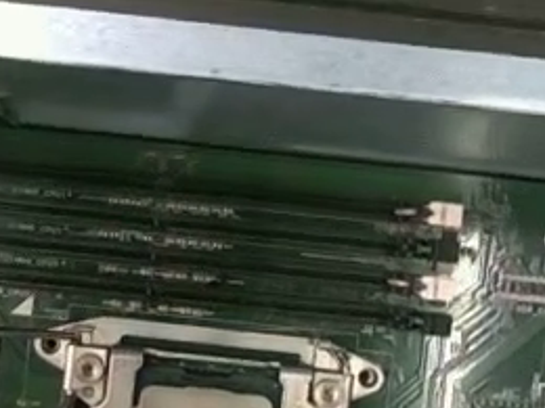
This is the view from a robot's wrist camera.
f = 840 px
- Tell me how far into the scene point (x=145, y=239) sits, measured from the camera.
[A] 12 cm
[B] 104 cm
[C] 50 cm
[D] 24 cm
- [D]
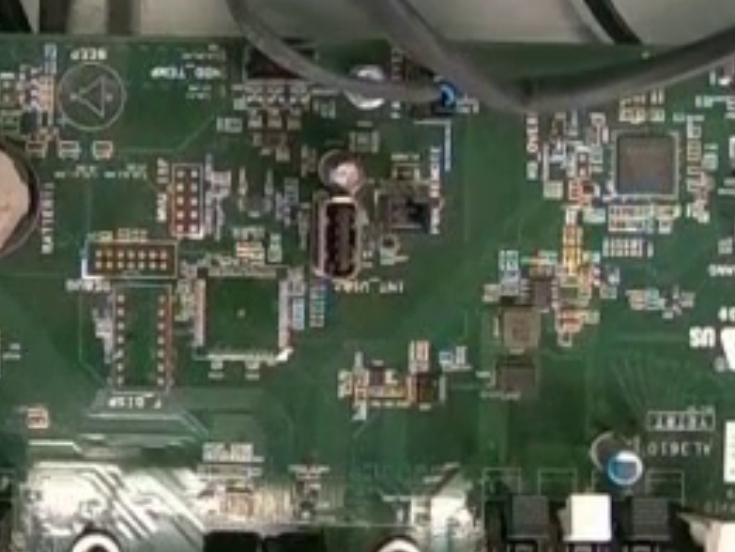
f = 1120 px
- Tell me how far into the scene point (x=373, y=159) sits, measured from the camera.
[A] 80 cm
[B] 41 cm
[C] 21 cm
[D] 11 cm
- [C]
